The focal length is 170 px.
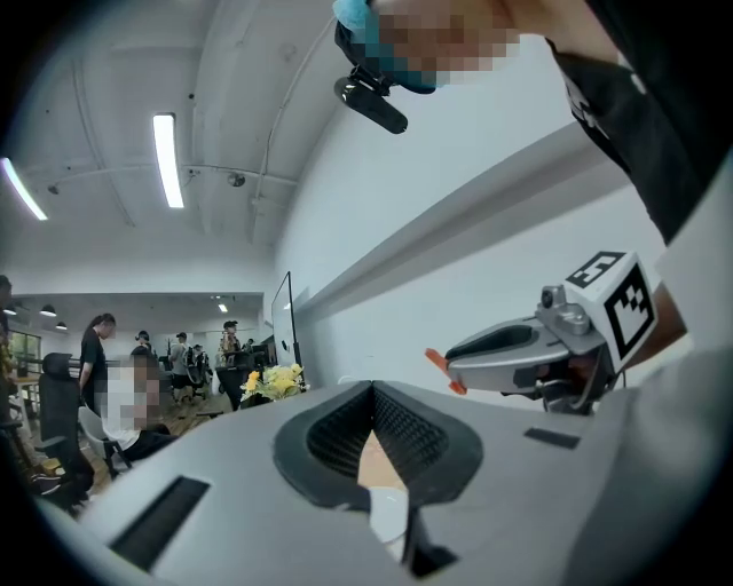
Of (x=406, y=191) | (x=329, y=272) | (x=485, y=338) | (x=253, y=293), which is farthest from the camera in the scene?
(x=253, y=293)

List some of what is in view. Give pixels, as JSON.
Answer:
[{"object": "shrimp", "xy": [442, 367]}]

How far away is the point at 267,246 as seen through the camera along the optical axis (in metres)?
2.97

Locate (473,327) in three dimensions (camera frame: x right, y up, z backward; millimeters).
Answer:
(379, -122, -566)

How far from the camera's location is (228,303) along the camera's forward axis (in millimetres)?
4485

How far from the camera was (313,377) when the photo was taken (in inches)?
73.95

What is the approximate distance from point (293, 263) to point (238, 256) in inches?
68.85

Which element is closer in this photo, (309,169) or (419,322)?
(419,322)

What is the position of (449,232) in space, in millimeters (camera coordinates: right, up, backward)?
(317, 242, -623)

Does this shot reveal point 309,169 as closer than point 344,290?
No

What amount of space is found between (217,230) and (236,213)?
25.04 inches

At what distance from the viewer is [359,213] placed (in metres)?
0.83

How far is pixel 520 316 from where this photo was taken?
1.449ft

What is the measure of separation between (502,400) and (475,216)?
658 mm

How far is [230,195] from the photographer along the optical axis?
1821 mm

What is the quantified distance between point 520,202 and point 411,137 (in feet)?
1.58

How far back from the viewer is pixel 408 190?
578 mm

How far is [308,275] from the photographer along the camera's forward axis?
1.39 m
